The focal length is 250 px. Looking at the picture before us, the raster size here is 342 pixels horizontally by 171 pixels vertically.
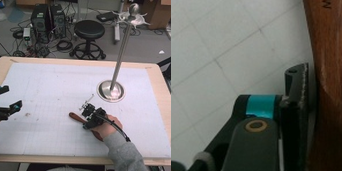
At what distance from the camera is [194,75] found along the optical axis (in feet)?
0.40

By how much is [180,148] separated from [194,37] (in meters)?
0.05

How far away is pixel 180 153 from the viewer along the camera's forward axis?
0.400 feet

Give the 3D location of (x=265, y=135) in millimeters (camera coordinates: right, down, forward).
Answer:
(2, 12, 63)

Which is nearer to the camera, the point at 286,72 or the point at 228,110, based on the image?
the point at 286,72

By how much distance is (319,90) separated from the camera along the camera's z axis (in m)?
0.09

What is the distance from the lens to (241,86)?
0.12 meters

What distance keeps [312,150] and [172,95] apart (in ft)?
0.23

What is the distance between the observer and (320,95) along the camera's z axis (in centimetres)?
8.7

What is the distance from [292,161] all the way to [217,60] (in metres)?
0.06

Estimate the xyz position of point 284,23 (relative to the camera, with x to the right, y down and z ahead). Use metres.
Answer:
(0.013, -0.028, 0.111)

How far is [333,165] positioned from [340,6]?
0.06m

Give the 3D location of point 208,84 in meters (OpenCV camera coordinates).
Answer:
(-0.020, 0.000, 0.119)

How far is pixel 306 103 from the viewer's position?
7.7 cm

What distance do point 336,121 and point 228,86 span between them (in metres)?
0.05

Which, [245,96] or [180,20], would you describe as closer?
[245,96]

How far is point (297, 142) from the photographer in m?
0.07

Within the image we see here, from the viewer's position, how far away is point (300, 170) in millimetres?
73

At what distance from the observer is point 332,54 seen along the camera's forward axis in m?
0.09

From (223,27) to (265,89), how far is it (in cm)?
3.4

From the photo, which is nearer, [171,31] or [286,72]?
[286,72]
